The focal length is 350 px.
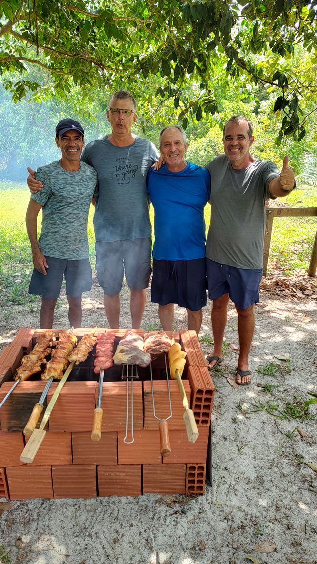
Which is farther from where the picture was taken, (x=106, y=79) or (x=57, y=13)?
(x=106, y=79)

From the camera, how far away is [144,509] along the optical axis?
2398mm

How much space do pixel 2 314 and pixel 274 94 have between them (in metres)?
13.7

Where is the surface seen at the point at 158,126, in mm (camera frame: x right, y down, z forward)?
(14, -9124, 20453)

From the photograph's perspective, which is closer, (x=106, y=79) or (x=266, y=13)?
(x=266, y=13)

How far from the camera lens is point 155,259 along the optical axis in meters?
3.82

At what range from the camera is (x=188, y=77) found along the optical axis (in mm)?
5777

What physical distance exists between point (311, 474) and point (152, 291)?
2246mm

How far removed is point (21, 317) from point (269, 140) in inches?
522

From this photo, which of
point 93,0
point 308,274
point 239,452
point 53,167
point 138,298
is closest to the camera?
point 239,452

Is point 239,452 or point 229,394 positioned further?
point 229,394

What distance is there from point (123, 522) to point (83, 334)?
140cm

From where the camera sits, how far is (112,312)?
430 centimetres

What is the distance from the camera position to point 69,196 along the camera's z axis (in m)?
3.56

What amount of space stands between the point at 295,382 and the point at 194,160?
17.2 m

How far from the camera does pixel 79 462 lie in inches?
93.7

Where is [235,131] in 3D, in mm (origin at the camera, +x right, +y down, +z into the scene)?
(707, -1385, 3215)

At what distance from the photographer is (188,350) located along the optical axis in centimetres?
274

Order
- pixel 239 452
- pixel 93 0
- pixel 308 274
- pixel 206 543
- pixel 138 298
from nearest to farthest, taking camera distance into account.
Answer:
pixel 206 543 → pixel 239 452 → pixel 138 298 → pixel 93 0 → pixel 308 274

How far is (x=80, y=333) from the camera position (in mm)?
3023

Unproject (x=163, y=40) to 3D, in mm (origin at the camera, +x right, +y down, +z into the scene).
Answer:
(62, -2896, 4195)

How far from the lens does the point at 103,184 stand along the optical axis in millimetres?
3775

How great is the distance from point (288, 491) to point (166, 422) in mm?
1350
